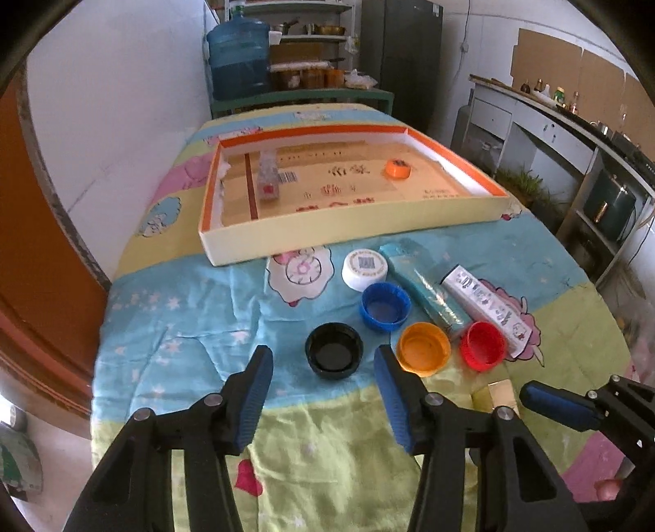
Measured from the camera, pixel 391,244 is 7 inches away.
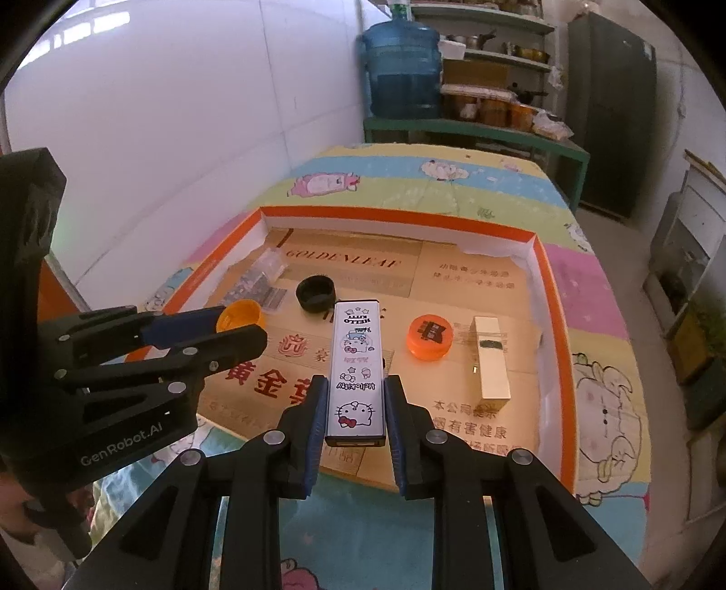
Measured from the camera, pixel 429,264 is 10 inches away.
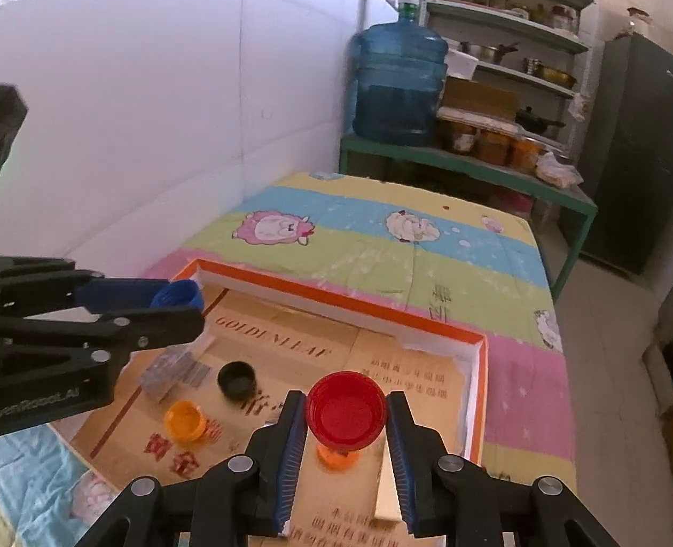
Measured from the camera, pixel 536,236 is 69 inches away.
